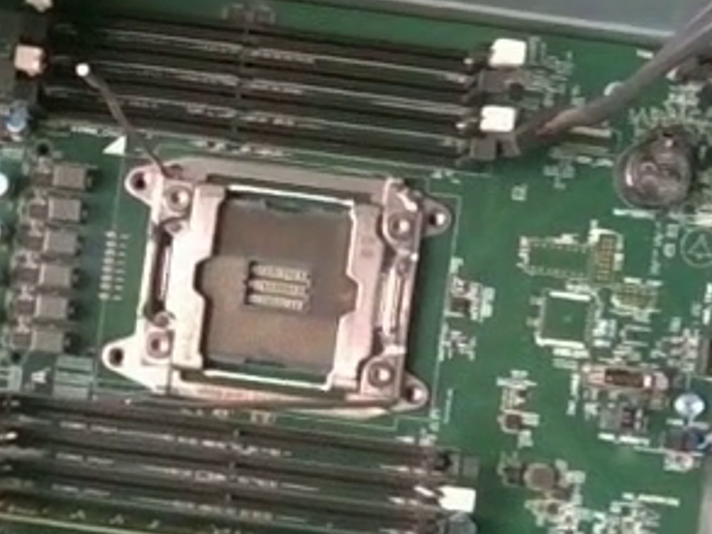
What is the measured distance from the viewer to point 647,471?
1.037 ft

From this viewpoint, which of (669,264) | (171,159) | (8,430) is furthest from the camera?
(669,264)

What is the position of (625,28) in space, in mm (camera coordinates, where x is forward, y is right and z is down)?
(321, 82, -73)

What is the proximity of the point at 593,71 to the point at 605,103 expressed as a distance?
0.05m

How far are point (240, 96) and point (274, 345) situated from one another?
0.08 m

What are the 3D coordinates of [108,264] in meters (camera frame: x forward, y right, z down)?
(0.299, -0.078, -0.001)

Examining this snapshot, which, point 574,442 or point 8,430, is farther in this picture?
point 574,442

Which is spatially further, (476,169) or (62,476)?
(476,169)

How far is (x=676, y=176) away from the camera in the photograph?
1.054ft

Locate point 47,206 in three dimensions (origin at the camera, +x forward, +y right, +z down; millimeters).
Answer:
(297, -98, -20)

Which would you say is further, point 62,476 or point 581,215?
point 581,215

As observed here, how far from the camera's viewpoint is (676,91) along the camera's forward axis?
33.1 centimetres

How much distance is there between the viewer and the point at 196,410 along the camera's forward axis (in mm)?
298

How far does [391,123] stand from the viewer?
0.31 m

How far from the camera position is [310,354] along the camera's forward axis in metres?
0.30

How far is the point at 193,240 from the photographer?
11.72 inches

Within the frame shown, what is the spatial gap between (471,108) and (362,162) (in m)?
0.04

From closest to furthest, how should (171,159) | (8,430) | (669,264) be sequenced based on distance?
(8,430)
(171,159)
(669,264)

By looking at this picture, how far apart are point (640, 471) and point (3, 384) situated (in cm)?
20.4

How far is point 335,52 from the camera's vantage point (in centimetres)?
31.2

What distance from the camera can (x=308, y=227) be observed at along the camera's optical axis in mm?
307

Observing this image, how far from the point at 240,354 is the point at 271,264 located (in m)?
0.03
